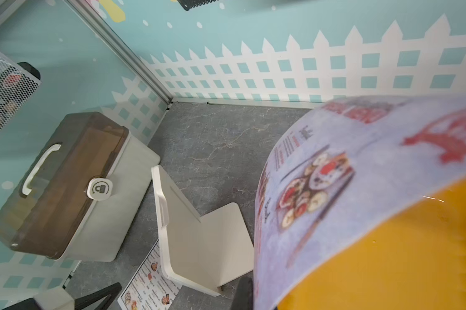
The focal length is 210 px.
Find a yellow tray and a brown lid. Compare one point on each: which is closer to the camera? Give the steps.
Yellow tray: at (406, 301), depth ≈ 30.8 cm
Brown lid: at (37, 219), depth ≈ 42.6 cm
Comparison: 30.8 < 42.6
Closer: yellow tray
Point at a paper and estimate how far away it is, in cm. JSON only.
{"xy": [146, 298], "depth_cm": 48.5}
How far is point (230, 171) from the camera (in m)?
0.547
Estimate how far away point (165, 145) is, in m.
0.699
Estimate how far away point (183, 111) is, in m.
0.742
